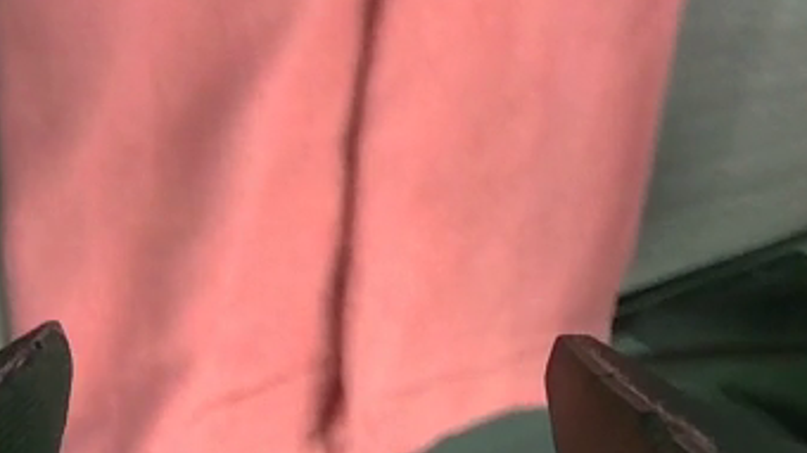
Need depth of the shirt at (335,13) from the camera. (in cm) Round it. Reply in plain English.
Answer: The shirt sits about 22 centimeters away.
